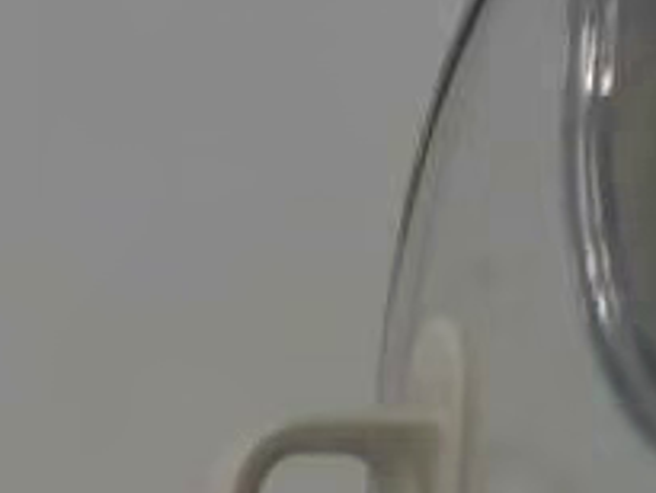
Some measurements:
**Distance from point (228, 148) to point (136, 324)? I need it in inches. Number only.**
4

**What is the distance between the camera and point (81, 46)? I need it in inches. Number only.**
23

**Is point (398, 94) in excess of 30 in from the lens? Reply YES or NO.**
NO

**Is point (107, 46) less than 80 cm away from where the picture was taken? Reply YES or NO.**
YES

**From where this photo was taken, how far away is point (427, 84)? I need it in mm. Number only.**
597

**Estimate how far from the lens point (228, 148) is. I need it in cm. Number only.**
58

